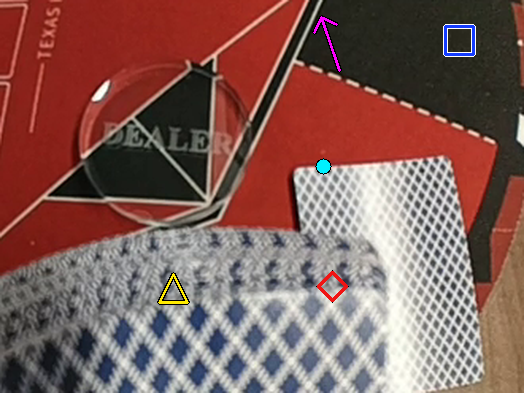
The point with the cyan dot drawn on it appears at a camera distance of 0.192 m.
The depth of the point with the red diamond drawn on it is 0.057 m.
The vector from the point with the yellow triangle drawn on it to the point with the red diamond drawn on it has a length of 0.017 m.
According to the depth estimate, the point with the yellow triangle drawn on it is 0.052 m from the camera.
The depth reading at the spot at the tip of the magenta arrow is 0.208 m.
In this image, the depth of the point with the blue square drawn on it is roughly 0.214 m.
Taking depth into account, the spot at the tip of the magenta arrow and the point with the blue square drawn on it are 0.062 m apart.
